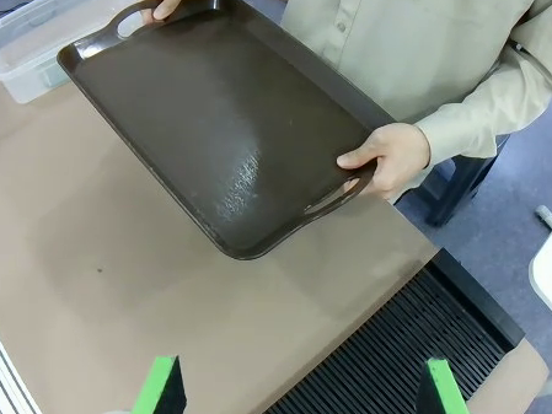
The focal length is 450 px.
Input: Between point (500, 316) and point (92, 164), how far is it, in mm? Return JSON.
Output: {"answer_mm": 673}
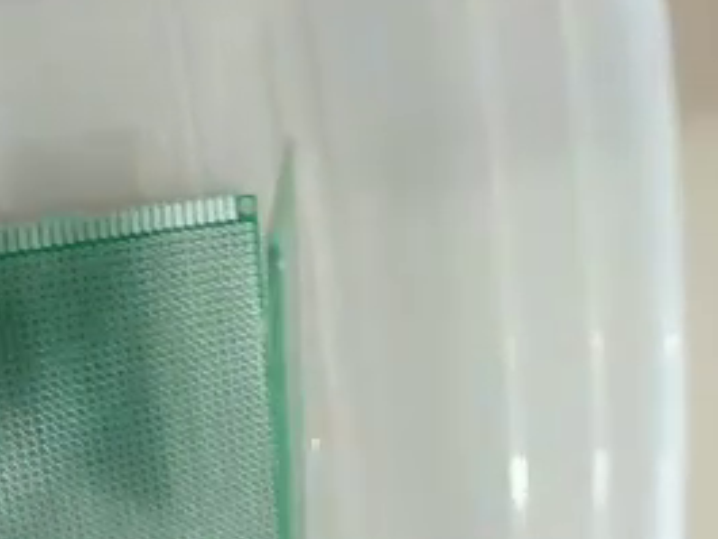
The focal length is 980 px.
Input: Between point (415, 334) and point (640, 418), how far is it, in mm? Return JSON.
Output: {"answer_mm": 99}
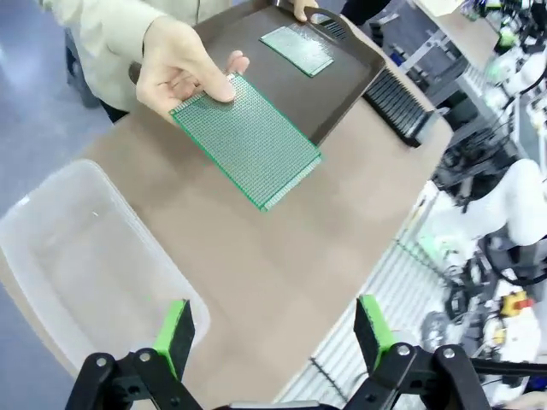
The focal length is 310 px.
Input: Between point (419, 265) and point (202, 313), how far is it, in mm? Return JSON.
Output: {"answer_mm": 729}
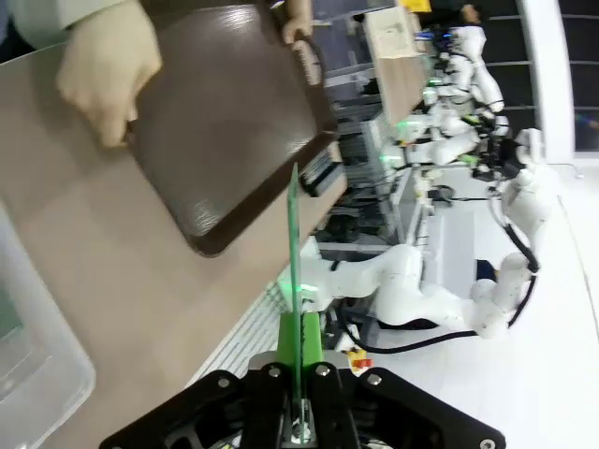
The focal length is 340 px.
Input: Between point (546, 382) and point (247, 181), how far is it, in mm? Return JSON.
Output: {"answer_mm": 2997}
